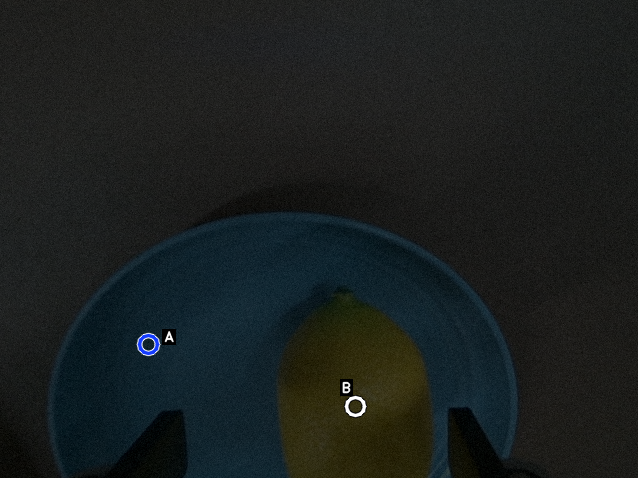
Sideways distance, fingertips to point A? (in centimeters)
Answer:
left by 7.9
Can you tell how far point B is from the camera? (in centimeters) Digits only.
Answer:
15.6
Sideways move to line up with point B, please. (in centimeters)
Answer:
right by 1.4
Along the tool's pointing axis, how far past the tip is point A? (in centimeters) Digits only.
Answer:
4.1
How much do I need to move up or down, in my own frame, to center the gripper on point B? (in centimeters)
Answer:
up by 0.6
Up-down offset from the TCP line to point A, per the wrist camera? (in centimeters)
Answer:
up by 1.3
